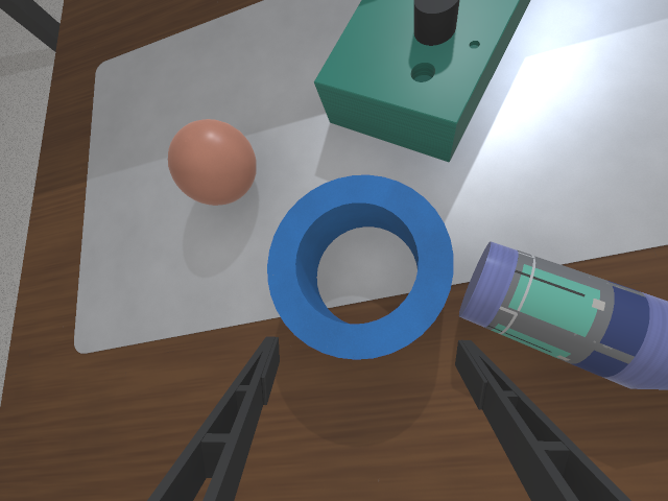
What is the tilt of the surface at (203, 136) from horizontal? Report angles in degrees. 21
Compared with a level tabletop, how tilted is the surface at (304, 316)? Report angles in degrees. 0
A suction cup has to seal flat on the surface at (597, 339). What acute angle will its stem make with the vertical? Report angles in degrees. 28
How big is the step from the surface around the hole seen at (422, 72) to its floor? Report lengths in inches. 0.4
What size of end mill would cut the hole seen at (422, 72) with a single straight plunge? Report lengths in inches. 0.6
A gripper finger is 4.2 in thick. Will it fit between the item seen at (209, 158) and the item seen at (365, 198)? No.
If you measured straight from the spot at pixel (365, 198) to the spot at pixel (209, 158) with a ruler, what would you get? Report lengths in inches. 4.6
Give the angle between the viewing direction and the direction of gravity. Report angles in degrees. 20
